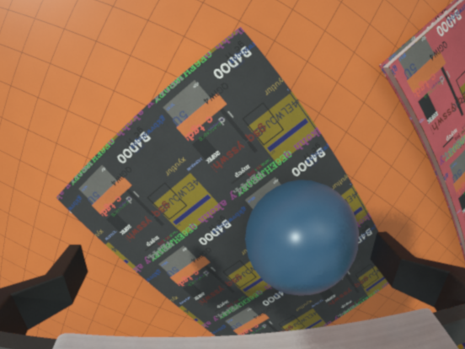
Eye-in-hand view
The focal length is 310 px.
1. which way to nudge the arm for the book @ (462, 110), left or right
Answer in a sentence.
To bring the tool in line with the book @ (462, 110), nudge it right.
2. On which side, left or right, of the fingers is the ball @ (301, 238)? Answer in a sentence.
For alignment with the ball @ (301, 238), the direction of travel is right.
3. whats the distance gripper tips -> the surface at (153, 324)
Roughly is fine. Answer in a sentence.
The surface at (153, 324) is located 15 centimeters from the end effector's fingertips.
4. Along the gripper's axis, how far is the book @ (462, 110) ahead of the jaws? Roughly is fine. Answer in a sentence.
Ignoring sideways offset, the book @ (462, 110) is ahead of the fingertips along the approach axis by 7 centimeters.
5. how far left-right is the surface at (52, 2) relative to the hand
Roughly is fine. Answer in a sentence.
The lateral shift required before the jaws line up with the surface at (52, 2) is 9 centimeters left.
